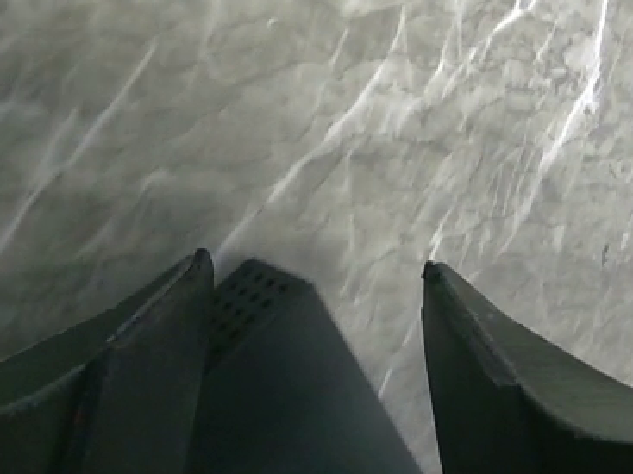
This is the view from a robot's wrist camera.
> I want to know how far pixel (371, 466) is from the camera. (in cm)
I'd estimate 17.6 centimeters.
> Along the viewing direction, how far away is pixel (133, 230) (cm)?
It's 15.3 centimeters away.
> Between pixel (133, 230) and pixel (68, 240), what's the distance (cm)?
I'd say 1.4 centimeters.
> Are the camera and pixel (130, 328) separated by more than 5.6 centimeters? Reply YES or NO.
YES
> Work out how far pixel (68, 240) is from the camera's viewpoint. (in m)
I'd say 0.144 meters.
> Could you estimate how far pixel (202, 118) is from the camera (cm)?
I'd estimate 15.7 centimeters.
